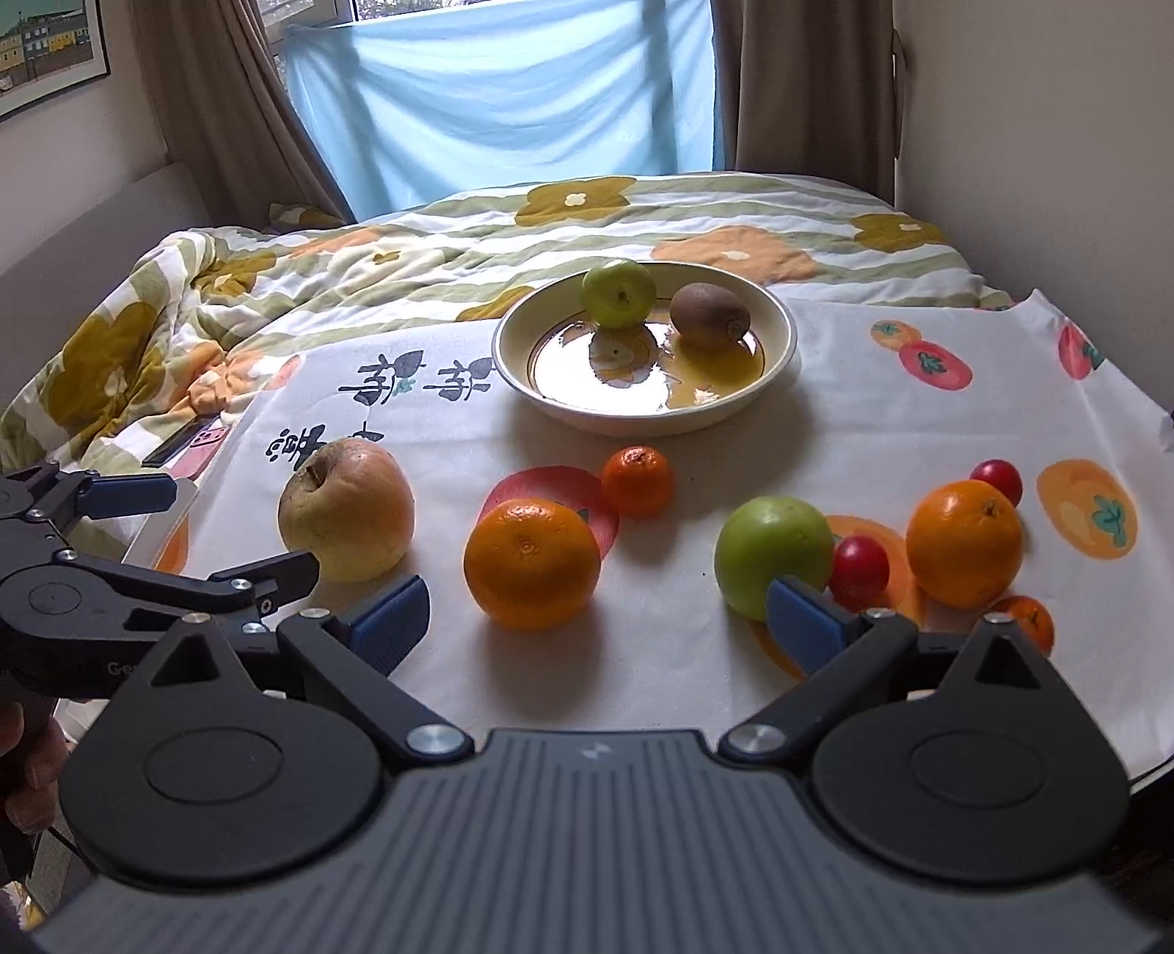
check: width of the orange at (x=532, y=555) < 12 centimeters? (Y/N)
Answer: Y
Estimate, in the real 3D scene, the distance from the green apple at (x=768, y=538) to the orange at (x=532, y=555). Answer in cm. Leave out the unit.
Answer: 9.6
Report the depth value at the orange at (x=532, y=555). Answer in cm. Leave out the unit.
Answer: 21.8
